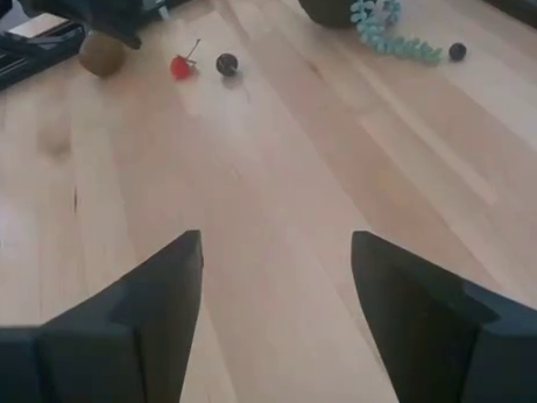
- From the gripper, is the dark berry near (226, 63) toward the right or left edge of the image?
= left
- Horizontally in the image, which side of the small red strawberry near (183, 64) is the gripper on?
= right
